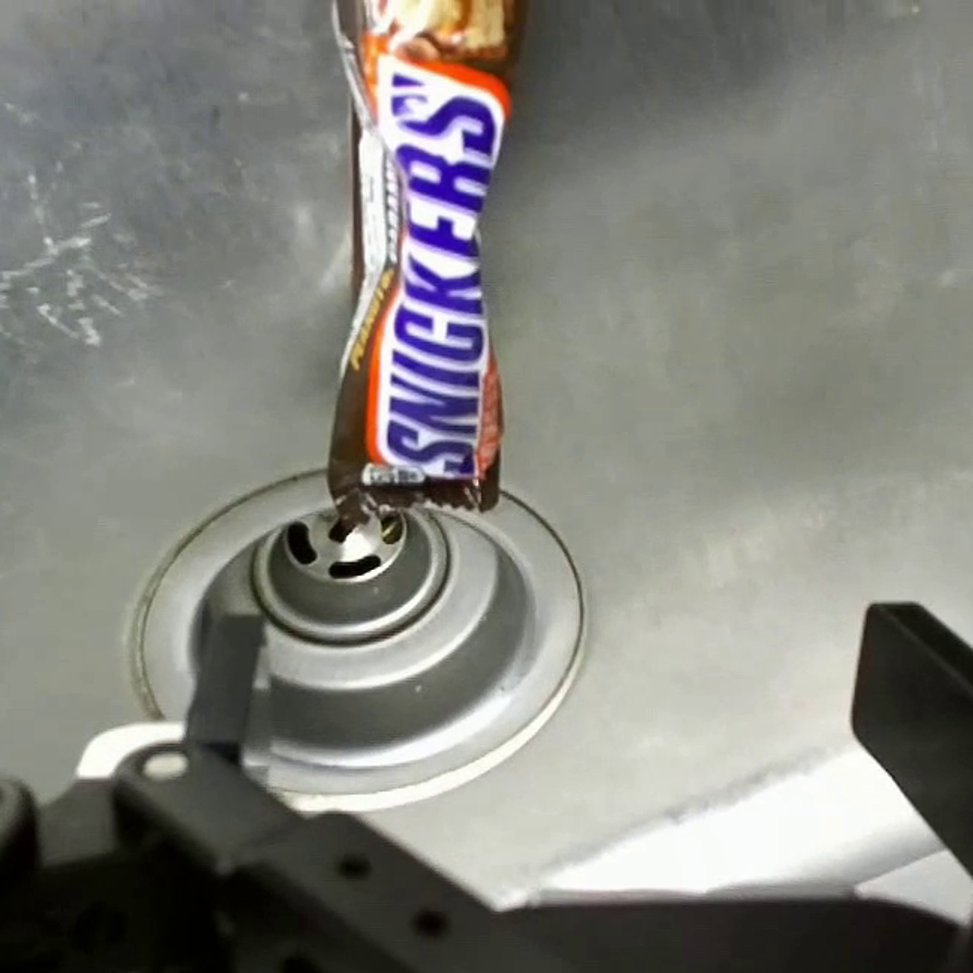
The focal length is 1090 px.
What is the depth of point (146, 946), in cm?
11.3
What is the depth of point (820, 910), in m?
0.091
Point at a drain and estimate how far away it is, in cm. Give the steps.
Position in the image: (416, 604)
Edges: (138, 620), (572, 670)
Size in the image = √((572 − 138)² + (670 − 620)²) = 437 px
Real size ≈ 11.5 cm
Depth = focal length × real size ÷ size in the image = 1090 × 11.5 ÷ 437 = 28.7 cm
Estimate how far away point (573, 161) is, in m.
0.206
